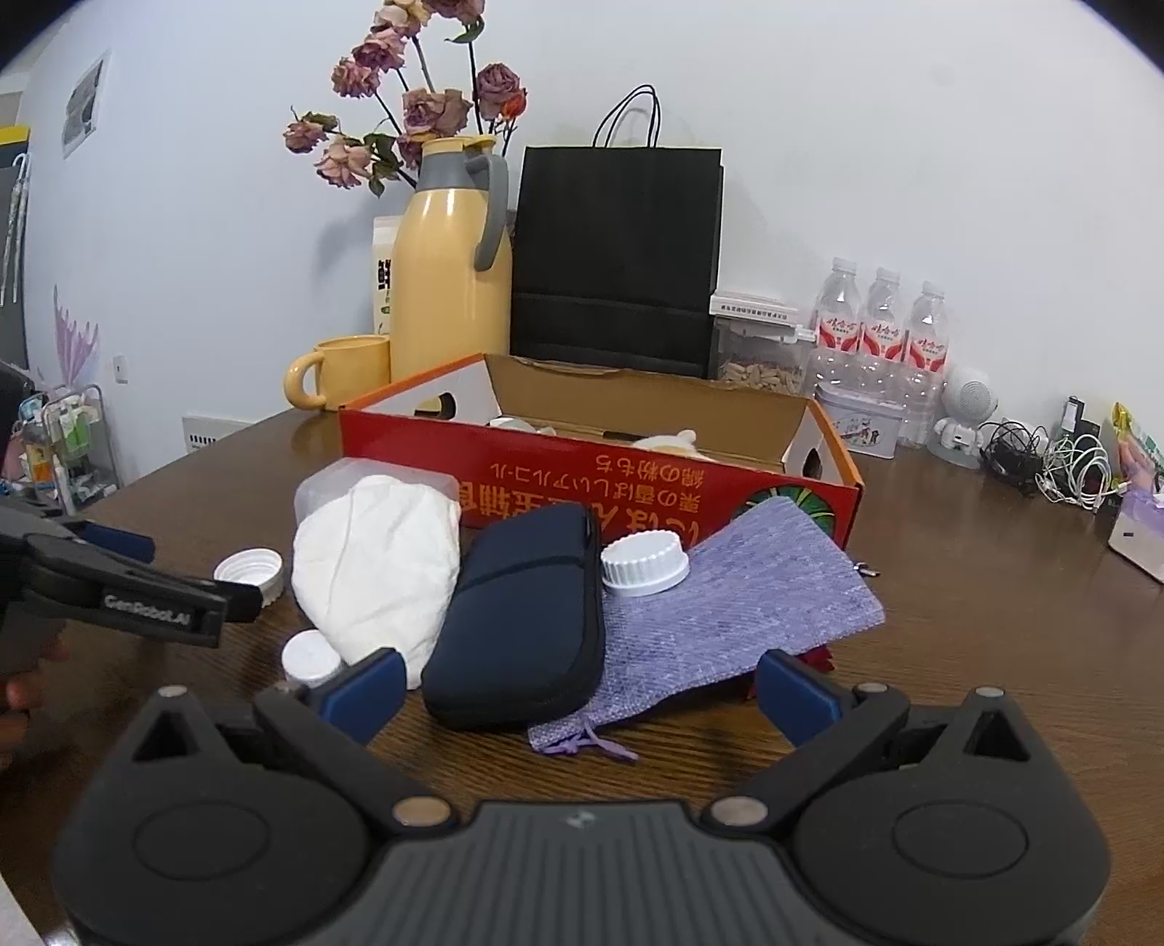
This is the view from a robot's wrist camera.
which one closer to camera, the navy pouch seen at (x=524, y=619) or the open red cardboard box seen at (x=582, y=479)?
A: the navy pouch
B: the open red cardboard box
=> A
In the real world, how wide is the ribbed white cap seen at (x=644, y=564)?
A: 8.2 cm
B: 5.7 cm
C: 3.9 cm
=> C
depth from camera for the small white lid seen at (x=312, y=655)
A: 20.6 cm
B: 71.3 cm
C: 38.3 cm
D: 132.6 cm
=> A
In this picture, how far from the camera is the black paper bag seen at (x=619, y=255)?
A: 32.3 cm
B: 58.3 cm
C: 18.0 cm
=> B
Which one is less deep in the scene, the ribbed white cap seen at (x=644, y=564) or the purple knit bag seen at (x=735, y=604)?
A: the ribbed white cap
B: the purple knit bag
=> B
